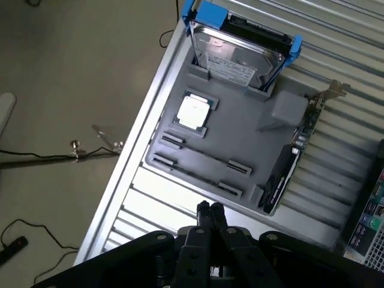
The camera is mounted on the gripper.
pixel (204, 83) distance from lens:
37.0 cm
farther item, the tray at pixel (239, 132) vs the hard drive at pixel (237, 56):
The tray
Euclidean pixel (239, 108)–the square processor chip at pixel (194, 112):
7.0 cm
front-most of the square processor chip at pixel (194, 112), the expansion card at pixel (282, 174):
The expansion card
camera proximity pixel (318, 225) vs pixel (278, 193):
Pixel (278, 193)
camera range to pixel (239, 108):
36.4 cm
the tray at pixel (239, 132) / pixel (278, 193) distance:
11.3 cm
